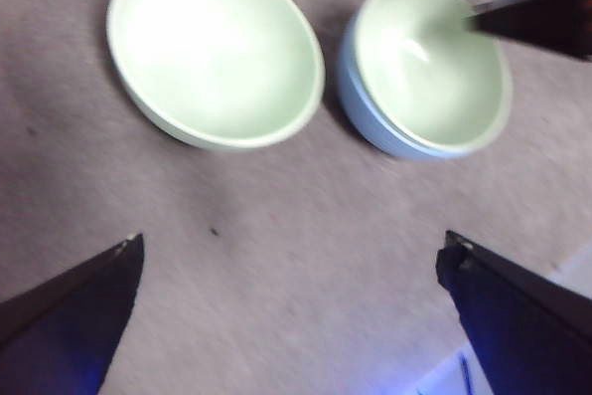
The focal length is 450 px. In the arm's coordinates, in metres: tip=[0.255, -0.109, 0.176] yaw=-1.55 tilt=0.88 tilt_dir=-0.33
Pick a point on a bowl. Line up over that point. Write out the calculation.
Bowl: at (217, 54)
Spot straight below the gripper: (187, 316)
Error right in the image ≈ 0.001 m
Error up in the image ≈ 0.189 m
Image right, in the arm's axes = (cos(yaw), sin(yaw)) = (cos(-1.55), sin(-1.55)) = (0.021, -1.000)
Image up, in the arm's axes = (-sin(yaw), cos(yaw)) = (1.000, 0.021)
Move = error right × image right + error up × image up = 0.001 × (0.021, -1.000) + 0.189 × (1.000, 0.021) = (0.189, 0.003) m
New position = tip + move = (0.255, -0.109) + (0.189, 0.003) = (0.444, -0.106) m
Distance to move = √(0.189² + 0.003²) = 0.189 m
Lined up before moving (within 0.02 m)? 0.189 ≥ 0.02, so no
